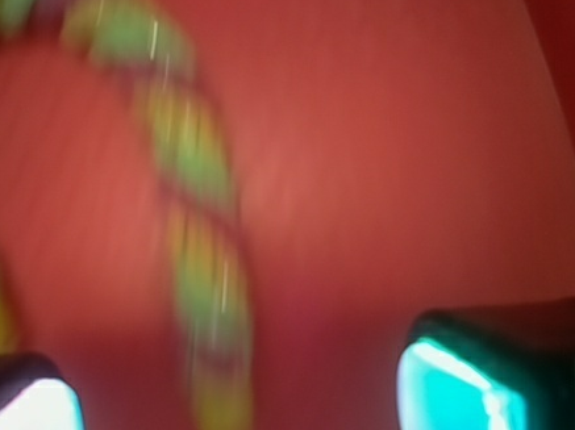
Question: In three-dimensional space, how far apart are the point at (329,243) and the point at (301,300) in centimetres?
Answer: Looks like 1.4 cm.

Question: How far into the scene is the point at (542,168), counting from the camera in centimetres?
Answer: Roughly 10.6 cm.

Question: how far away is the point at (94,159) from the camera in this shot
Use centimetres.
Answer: Depth: 9.8 cm.

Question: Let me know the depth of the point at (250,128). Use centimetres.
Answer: I'd say 10.0 cm.

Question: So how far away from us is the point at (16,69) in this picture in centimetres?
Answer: Somewhere near 9.8 cm.

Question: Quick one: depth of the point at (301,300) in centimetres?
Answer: About 10.0 cm.

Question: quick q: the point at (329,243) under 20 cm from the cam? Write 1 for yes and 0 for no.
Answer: 1

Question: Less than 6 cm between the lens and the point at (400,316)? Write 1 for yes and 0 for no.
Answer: 0

